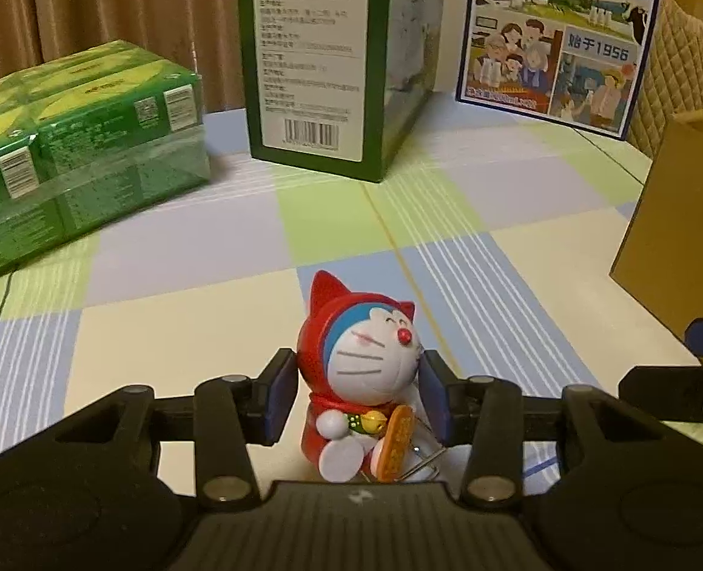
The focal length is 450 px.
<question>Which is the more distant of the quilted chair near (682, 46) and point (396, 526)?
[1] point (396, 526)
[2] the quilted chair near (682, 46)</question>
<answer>2</answer>
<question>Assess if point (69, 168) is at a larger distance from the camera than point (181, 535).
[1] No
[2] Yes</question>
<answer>2</answer>
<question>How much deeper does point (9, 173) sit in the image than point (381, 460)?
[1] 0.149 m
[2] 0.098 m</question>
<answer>2</answer>
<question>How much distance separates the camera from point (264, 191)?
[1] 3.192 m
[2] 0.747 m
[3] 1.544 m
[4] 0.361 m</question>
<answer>4</answer>
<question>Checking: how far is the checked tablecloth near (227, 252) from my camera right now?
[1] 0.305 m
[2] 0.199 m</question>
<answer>1</answer>
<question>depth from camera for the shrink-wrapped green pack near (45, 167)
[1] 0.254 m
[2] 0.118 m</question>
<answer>1</answer>
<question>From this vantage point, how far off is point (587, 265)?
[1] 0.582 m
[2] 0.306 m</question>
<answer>2</answer>
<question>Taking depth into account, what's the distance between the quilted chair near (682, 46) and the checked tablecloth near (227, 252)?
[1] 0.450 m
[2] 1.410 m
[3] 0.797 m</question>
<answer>3</answer>
